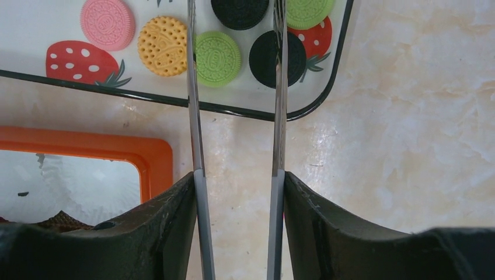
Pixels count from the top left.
Work out the camera-relative left/right, up/down and forward/back move that takes the orange cookie at pixel 162,40 to the spot where the black cookie at pixel 239,14 is.
2.5 in right / 0.7 in up / 0.4 in back
For the pink cookie at pixel 107,17, the stationary target, which direction must the black cookie at pixel 239,14 be moved horizontally in the image?
Left
gripper goes 8 in forward, fingertips short of the pink cookie at pixel 107,17?
No
